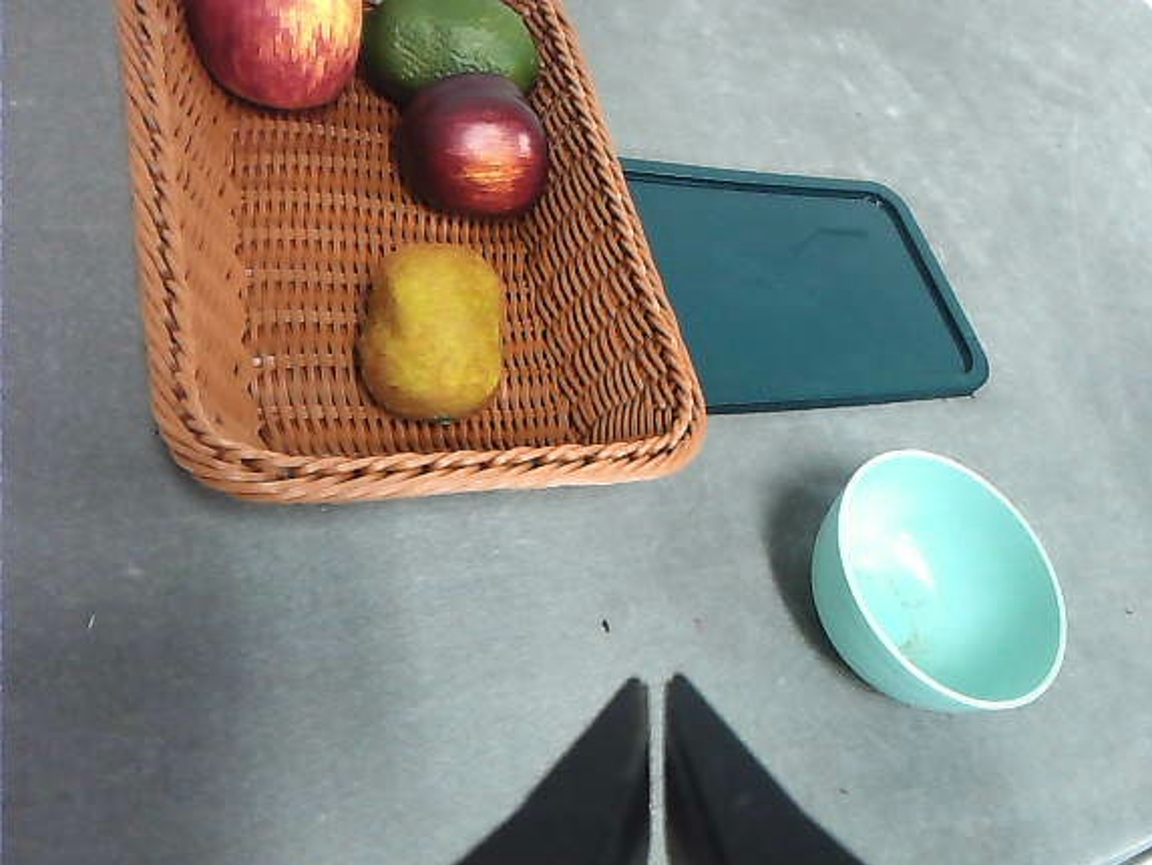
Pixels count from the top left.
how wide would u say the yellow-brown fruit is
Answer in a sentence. Measured across, the yellow-brown fruit comes to 0.052 metres.
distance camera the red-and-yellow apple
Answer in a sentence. The red-and-yellow apple appears at a camera distance of 0.373 metres.
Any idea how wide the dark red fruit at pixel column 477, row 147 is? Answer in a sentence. The real-world width of the dark red fruit at pixel column 477, row 147 is close to 0.067 metres.
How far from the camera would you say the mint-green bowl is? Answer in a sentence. In camera coordinates, the mint-green bowl has a depth of 0.458 metres.
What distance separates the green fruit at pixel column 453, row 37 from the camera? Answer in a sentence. The green fruit at pixel column 453, row 37 lies at roughly 0.415 metres from the camera.
